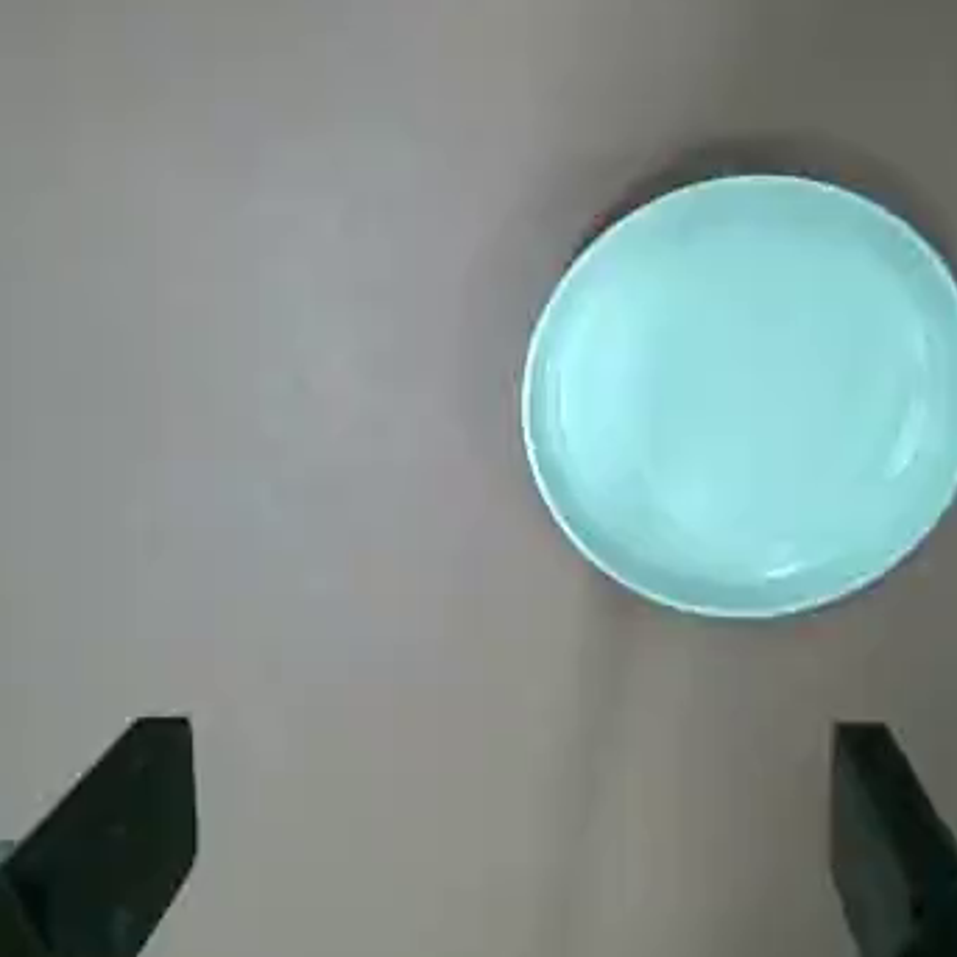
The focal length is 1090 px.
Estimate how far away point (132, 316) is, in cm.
48.2
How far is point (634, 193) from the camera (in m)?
0.471
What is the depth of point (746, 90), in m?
0.460
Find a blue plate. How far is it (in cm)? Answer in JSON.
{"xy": [754, 372], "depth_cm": 48.6}
